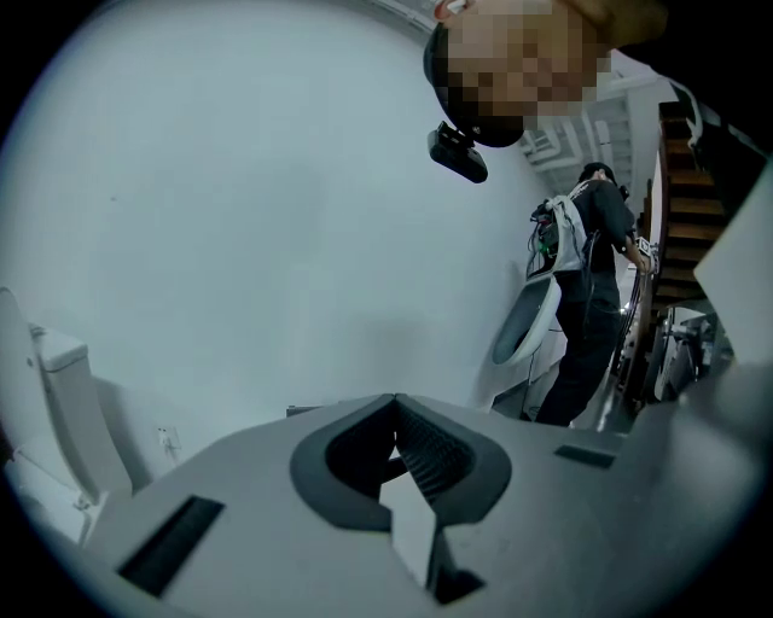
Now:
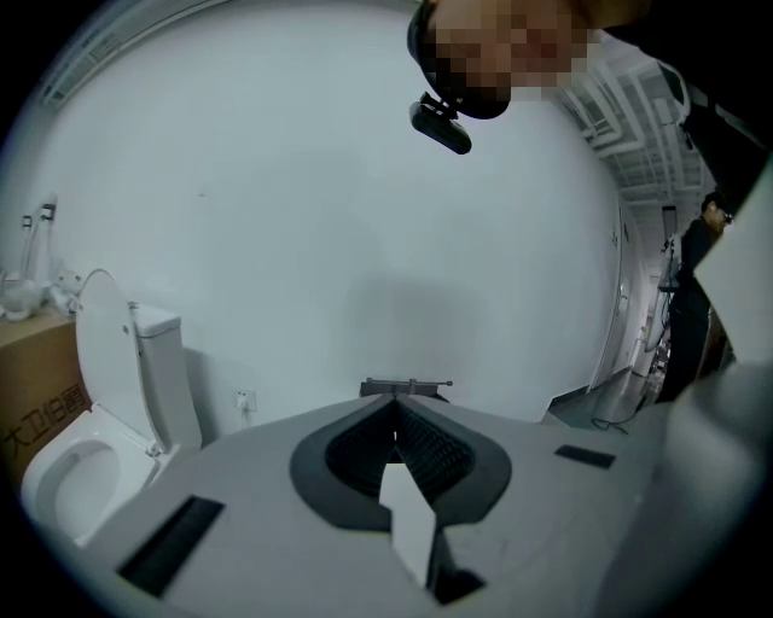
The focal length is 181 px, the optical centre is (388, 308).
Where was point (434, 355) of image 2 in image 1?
[364, 373]
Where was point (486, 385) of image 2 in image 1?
[425, 396]
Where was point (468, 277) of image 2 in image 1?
[395, 288]
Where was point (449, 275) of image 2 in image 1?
[375, 288]
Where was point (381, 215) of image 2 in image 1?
[297, 223]
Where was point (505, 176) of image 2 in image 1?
[438, 186]
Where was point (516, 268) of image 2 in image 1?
[447, 277]
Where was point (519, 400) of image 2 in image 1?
[462, 404]
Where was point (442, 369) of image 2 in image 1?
[376, 387]
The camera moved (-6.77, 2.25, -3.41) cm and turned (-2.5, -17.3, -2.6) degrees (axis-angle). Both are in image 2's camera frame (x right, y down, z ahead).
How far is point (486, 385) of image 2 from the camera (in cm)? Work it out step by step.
Match in image 1: (425, 396)
Lens distortion: too large to triangulate
Estimated depth ≈ 68.6 cm
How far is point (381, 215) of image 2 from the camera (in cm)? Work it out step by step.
Match in image 1: (297, 223)
Lens distortion: too large to triangulate
Estimated depth ≈ 47.9 cm
